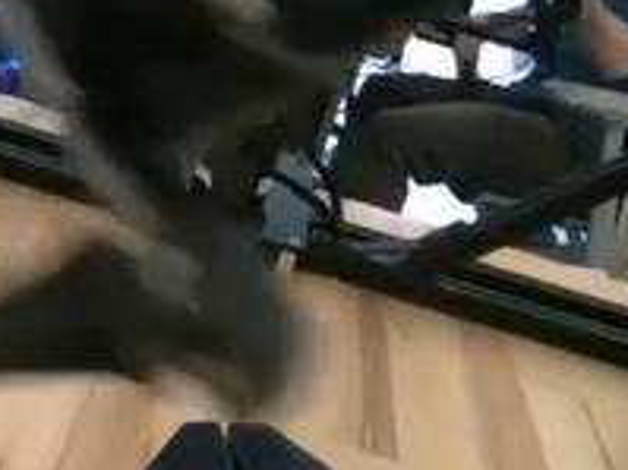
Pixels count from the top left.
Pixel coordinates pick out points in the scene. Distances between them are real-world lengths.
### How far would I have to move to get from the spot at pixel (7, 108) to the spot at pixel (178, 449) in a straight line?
Looks like 79.4 centimetres.

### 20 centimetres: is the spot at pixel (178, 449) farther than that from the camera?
No

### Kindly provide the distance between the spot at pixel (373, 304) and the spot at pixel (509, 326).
It comes to 10.2 centimetres.

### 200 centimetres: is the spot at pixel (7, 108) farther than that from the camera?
No

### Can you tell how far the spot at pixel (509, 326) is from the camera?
Roughly 76.4 centimetres.

